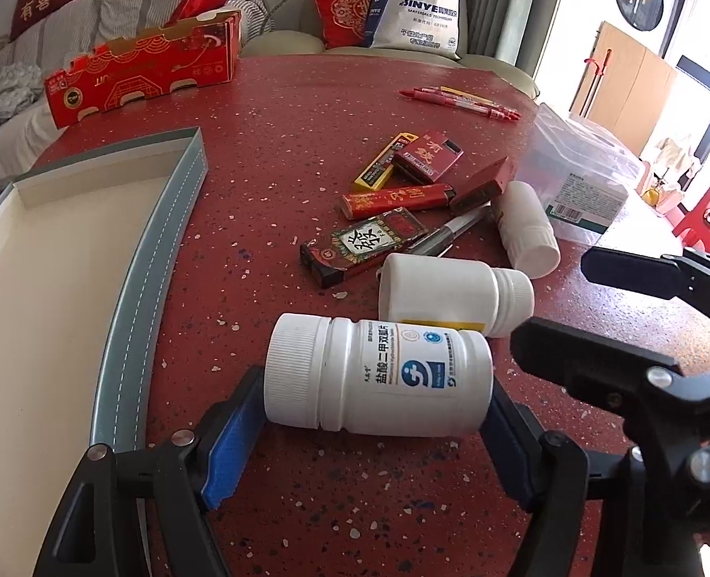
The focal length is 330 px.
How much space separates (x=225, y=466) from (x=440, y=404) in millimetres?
64

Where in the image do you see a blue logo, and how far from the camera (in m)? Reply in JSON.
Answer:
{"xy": [415, 374], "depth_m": 0.091}

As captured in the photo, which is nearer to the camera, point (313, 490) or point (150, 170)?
point (313, 490)

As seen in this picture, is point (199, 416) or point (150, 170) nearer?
point (199, 416)

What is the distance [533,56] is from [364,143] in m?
1.372

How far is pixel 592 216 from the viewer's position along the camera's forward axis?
173mm

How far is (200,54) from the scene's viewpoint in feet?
0.986

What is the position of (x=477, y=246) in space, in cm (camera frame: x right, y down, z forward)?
(7.3, -2.5, 18.3)

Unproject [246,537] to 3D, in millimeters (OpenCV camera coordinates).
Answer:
(-39, 86, 84)

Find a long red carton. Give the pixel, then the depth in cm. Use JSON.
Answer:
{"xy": [140, 68], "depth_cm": 28.0}

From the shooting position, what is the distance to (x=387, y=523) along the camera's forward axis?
92mm

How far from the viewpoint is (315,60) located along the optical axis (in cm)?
43.2

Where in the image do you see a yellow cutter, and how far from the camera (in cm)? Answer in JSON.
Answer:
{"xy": [378, 166], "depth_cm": 21.0}

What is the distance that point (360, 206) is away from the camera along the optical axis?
17.9cm

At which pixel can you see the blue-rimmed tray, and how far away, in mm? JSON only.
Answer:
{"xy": [161, 224], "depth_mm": 135}

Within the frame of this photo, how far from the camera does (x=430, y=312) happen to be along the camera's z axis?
4.66 inches

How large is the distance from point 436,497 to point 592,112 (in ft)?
6.654

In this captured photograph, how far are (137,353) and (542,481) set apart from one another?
0.466ft

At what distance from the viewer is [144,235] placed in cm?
12.0

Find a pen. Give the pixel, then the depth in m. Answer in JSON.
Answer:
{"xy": [447, 232], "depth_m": 0.171}

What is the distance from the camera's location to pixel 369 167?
208 mm

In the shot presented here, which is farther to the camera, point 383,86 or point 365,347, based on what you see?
point 383,86
